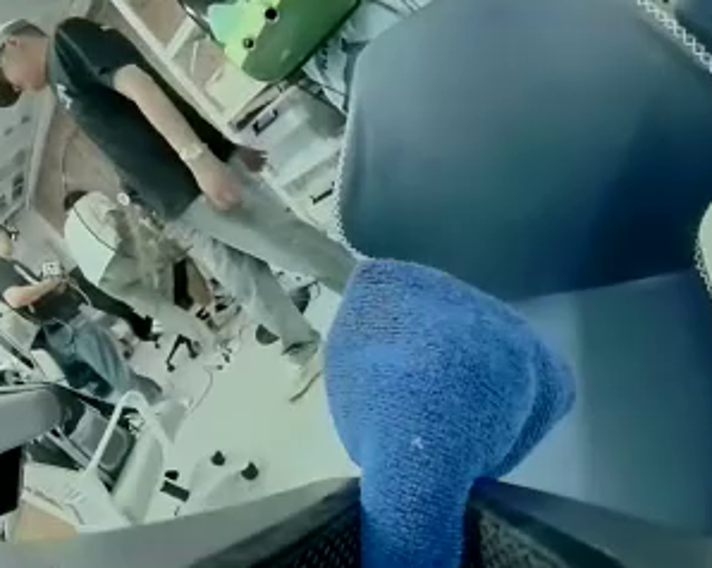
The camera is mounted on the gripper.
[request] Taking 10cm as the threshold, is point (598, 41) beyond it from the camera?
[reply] yes
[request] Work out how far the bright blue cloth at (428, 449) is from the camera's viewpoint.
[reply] 8.0cm
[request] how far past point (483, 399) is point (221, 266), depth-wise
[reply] 115.3cm
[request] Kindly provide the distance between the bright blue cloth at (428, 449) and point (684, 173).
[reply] 38.2cm
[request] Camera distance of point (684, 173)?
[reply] 26.0cm
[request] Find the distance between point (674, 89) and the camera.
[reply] 21.9cm
